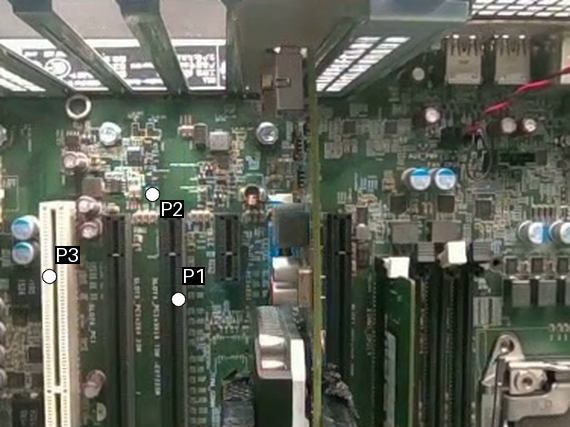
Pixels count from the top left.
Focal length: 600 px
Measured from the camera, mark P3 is twenty-one centimetres away.
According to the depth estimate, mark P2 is twenty-two centimetres from the camera.
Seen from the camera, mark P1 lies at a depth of twenty-two centimetres.
